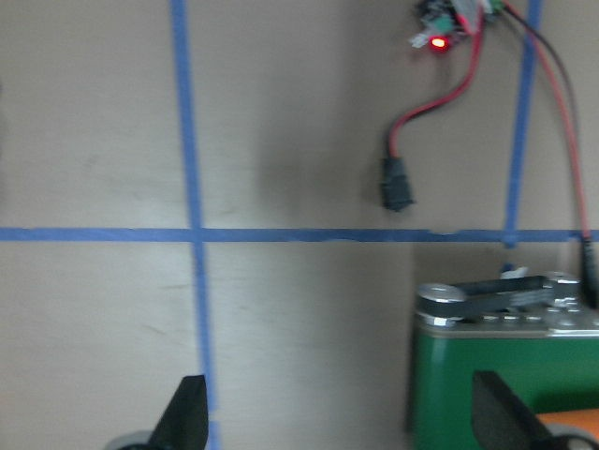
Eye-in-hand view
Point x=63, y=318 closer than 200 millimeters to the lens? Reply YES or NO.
NO
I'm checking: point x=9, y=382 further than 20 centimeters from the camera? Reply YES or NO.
YES
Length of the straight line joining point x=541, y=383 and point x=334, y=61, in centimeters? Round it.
It comes to 26 centimeters.
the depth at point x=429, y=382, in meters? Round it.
Depth: 0.28 meters.
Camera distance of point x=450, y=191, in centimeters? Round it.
Point x=450, y=191 sits about 32 centimeters away.
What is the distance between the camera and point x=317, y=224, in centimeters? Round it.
I'd estimate 32 centimeters.
